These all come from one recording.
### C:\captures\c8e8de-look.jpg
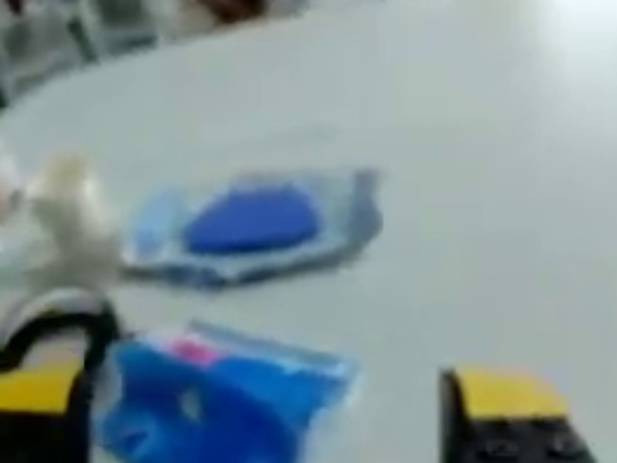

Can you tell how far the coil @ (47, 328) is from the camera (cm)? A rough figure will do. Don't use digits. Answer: Thirty-five centimetres.
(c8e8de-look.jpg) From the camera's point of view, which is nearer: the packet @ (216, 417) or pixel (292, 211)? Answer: The packet @ (216, 417).
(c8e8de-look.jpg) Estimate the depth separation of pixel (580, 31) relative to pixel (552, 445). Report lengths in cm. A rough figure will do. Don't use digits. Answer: Fifty-five centimetres.
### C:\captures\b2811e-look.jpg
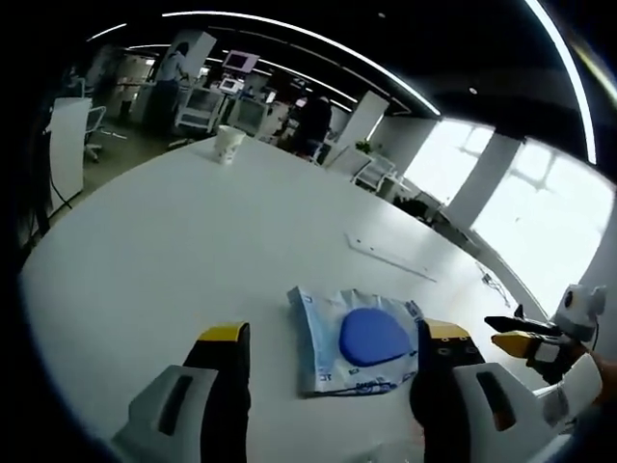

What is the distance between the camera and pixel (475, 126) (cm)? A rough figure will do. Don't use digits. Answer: Two hundred sixty-four centimetres.
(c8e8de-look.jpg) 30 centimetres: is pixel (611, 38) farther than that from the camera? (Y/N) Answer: Y.
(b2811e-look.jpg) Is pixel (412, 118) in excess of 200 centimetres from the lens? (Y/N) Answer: Y.
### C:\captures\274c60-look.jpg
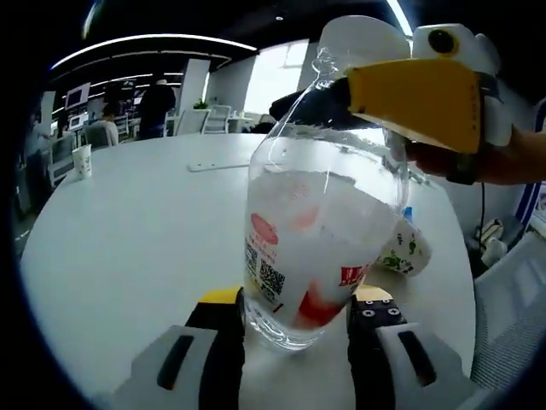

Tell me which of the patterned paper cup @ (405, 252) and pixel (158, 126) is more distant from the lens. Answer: Pixel (158, 126).
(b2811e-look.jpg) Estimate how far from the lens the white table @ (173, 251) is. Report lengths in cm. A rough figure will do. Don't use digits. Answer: Eighteen centimetres.
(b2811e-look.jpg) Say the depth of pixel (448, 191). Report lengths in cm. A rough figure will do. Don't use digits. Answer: Three hundred two centimetres.
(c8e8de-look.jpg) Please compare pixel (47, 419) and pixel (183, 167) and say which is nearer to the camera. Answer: Pixel (47, 419).
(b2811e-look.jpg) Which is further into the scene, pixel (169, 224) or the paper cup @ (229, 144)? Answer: The paper cup @ (229, 144).
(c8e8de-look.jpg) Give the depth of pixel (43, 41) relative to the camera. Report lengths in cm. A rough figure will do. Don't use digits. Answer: Two hundred forty-six centimetres.
